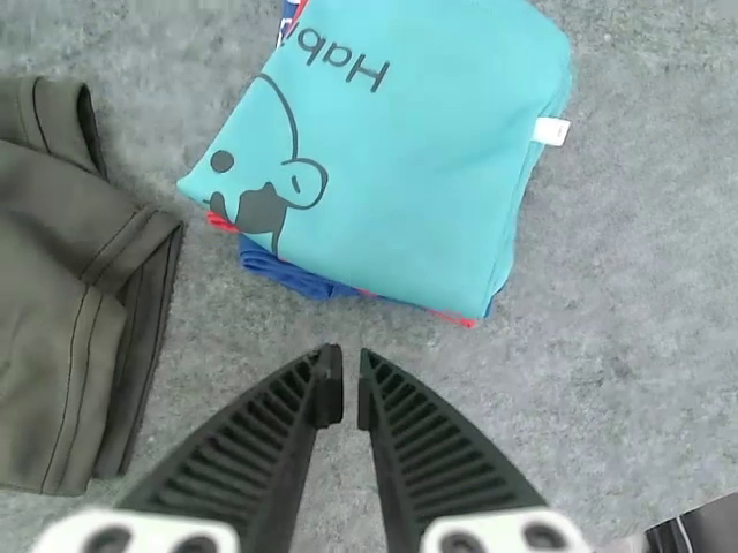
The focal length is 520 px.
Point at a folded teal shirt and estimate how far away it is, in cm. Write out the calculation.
Location: (404, 151)
Edges: (252, 81), (524, 192)
Size in the image = √((524 - 252)² + (192 - 81)²) = 294 px
Real size ≈ 13.5 cm
Depth = focal length · real size / size in the image = 520 · 13.5 / 294 = 23.9 cm
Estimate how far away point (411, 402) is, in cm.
11.1
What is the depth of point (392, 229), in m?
0.228
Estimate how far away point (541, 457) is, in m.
0.307
